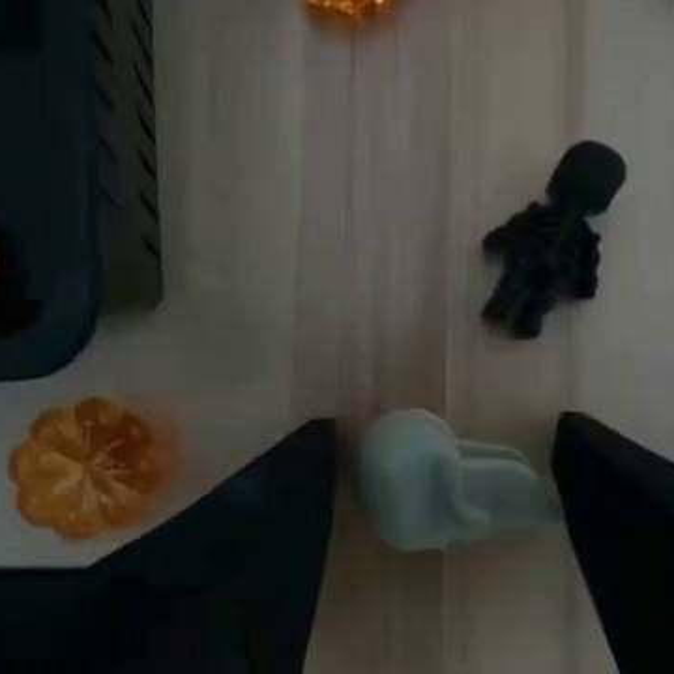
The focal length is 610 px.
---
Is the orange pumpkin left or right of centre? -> left
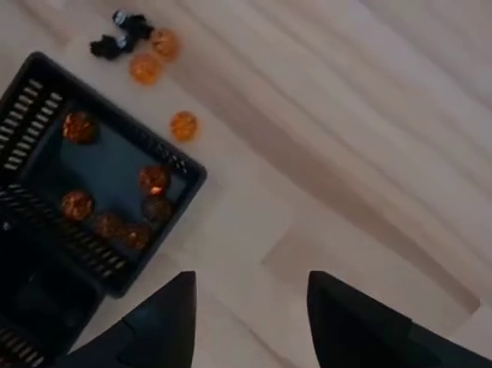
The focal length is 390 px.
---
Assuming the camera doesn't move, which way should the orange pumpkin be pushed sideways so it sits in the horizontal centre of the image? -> right
